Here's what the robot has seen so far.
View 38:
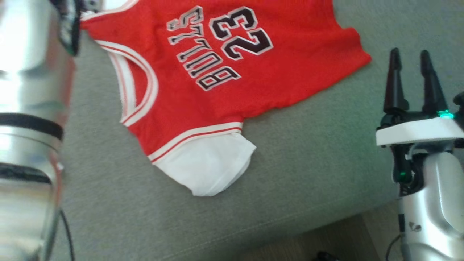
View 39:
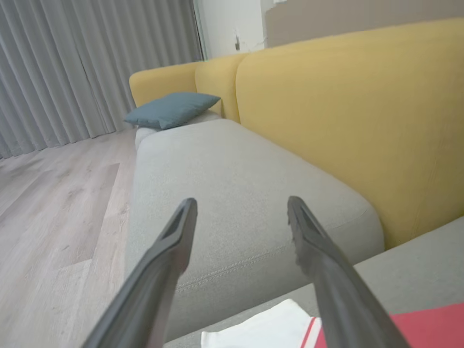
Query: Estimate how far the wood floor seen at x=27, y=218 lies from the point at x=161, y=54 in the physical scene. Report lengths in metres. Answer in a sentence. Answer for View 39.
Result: As the crow flies, the point at x=161, y=54 to the wood floor seen at x=27, y=218 is 2.50 metres.
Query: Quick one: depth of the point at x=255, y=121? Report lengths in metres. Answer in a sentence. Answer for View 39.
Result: The distance between the lens and the point at x=255, y=121 is 1.18 metres.
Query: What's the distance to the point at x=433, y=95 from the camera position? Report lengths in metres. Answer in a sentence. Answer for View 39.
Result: The estimated depth of the point at x=433, y=95 from the camera is 0.39 metres.
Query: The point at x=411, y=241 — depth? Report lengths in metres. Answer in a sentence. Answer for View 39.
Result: The range from the camera to the point at x=411, y=241 is 0.38 metres.
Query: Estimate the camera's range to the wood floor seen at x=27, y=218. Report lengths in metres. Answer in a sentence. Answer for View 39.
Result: The wood floor seen at x=27, y=218 has a depth from the camera of 1.41 metres.
